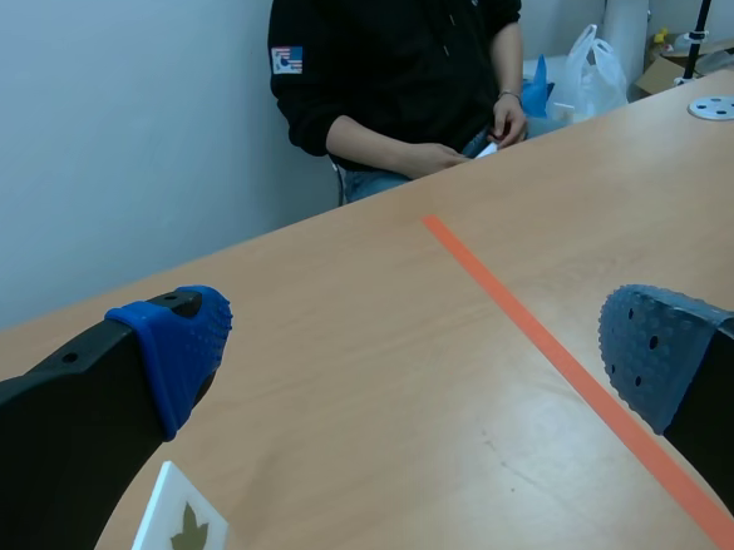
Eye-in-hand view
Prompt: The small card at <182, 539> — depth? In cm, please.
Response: Roughly 31.2 cm.

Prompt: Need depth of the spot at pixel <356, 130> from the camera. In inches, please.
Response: The spot at pixel <356, 130> sits about 37.4 in away.

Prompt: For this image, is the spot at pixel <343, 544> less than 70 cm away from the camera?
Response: Yes

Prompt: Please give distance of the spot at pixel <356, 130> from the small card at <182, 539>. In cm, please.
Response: The distance is about 78.6 cm.

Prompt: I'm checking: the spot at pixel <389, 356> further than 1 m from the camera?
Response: No

